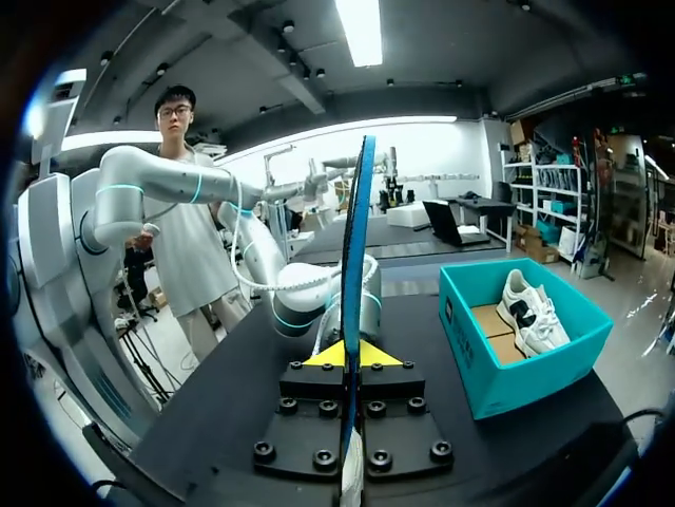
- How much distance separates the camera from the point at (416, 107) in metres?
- That's 3.65 m.
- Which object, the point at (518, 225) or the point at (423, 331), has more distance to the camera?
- The point at (518, 225) is deeper.
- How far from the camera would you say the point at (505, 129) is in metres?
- Maybe 3.36 m.
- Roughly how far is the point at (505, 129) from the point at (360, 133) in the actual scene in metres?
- Around 3.26 m.
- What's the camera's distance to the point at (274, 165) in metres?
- That's 1.96 m.
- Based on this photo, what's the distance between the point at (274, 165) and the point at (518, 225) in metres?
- Looks like 4.00 m.
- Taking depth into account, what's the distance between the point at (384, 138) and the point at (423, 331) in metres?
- Looks like 4.38 m.
